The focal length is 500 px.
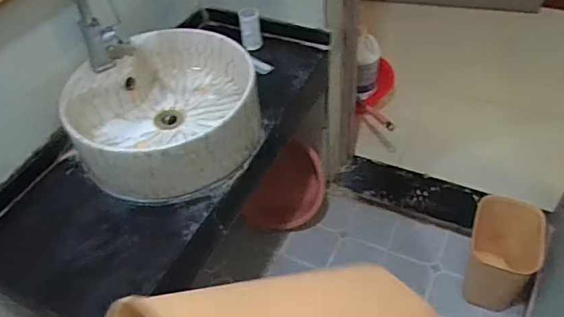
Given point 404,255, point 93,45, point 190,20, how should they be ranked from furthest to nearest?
point 404,255 > point 190,20 > point 93,45

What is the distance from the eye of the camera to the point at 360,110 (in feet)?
6.20

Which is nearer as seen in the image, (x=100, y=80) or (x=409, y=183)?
(x=100, y=80)

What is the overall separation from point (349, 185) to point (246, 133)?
0.83 metres

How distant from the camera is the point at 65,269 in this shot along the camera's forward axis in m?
0.90

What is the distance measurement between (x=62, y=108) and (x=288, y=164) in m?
0.76

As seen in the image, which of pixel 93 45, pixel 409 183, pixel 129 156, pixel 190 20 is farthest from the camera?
pixel 409 183

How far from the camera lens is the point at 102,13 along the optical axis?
1012 mm

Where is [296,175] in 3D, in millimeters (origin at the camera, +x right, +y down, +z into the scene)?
(47, 53, 1597)

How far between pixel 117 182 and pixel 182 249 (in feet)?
0.67

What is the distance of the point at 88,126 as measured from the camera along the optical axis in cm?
107.0

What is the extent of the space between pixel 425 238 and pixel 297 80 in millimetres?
709

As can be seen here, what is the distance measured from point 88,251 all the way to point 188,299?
25.54 inches

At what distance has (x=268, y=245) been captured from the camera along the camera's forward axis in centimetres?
163.9

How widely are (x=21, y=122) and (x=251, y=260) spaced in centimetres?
85.5

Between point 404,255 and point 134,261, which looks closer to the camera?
point 134,261

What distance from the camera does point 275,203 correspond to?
1.62m

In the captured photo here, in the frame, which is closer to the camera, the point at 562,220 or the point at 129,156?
the point at 129,156

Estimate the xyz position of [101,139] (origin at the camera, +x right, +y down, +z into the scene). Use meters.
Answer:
(-0.383, -0.041, 1.048)

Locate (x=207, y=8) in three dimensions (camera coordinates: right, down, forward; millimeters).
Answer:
(-221, -444, 1461)

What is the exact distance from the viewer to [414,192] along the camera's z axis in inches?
68.83

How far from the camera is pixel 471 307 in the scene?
148.9 centimetres

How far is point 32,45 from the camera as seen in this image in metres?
0.99
